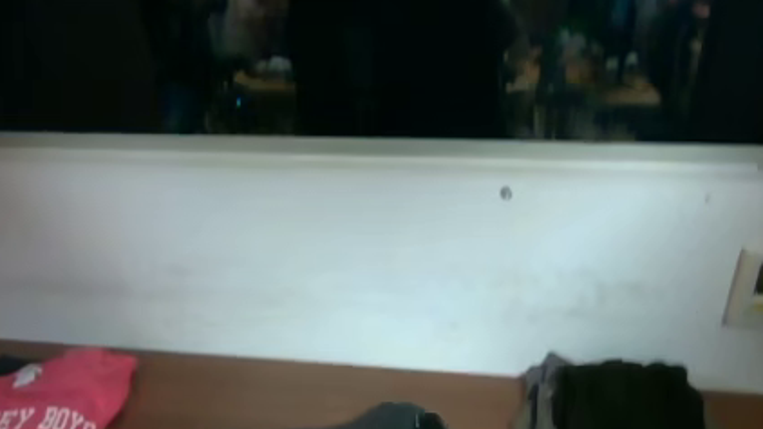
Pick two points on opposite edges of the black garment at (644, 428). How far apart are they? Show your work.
True size ≈ 19.4 cm
Edges: (557, 428), (704, 428)
Apparent size = 704 - 557 = 147 px
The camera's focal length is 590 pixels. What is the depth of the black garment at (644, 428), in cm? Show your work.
Depth = focal length × true size / apparent size = 590 × 19.4 / 147 = 77.9 cm
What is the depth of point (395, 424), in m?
0.09
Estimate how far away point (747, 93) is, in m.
0.77
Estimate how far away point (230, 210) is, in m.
0.91
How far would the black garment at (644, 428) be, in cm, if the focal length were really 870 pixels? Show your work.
Depth = focal length × true size / apparent size = 870 × 19.4 / 147 = 114.8 cm
